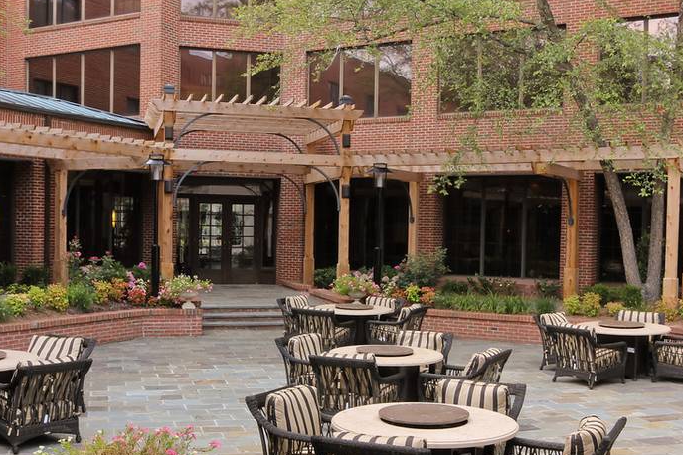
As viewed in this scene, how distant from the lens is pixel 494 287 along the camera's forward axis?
785 inches

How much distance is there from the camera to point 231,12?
23643mm

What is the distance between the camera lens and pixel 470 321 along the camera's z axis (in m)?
16.8

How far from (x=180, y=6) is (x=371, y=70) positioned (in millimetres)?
5688

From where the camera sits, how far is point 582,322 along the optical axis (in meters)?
13.7

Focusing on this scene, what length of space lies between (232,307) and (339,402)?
10291mm

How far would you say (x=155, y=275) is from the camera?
1698 cm

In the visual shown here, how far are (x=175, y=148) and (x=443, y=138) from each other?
23.2 ft

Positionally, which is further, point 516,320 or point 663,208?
point 663,208

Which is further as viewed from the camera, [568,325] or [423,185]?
[423,185]

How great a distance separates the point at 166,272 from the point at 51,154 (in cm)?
330

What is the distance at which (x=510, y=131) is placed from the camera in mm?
20428

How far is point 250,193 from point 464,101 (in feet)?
28.4

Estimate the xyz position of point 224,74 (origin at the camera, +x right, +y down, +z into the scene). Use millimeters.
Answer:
(-3267, -4270, 23731)

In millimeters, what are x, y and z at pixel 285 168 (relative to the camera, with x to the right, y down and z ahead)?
(-1401, -1483, 21340)

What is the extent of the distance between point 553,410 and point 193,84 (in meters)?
16.4

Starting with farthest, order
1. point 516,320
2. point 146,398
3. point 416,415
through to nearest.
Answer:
1. point 516,320
2. point 146,398
3. point 416,415

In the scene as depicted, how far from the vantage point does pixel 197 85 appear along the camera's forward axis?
77.9 ft

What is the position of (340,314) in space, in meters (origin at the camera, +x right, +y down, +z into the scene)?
(-0.02, 1.40, 13.58)

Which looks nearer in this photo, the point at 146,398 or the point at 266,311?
the point at 146,398

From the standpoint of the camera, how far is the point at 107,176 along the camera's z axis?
2316 cm

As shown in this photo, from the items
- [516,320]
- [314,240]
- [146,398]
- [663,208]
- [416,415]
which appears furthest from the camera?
[314,240]

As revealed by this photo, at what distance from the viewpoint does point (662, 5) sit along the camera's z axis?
19.0 m
